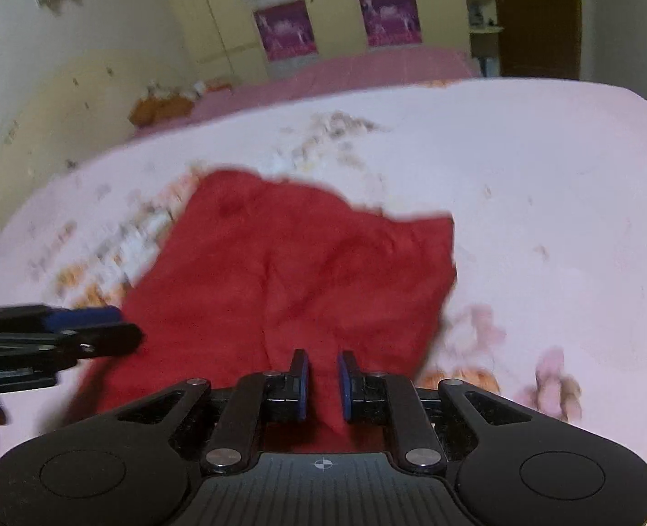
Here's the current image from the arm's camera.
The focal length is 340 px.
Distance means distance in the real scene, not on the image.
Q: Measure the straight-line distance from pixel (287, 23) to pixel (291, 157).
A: Roughly 86.6 inches.
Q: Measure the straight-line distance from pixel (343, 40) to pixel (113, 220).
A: Roughly 88.7 inches.
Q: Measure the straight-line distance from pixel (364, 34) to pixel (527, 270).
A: Roughly 95.0 inches.
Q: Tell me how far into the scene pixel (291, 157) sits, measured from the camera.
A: Depth: 19.5 inches.
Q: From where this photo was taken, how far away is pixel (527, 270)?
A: About 10.5 inches.
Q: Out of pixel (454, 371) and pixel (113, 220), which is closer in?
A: Closer: pixel (454, 371)
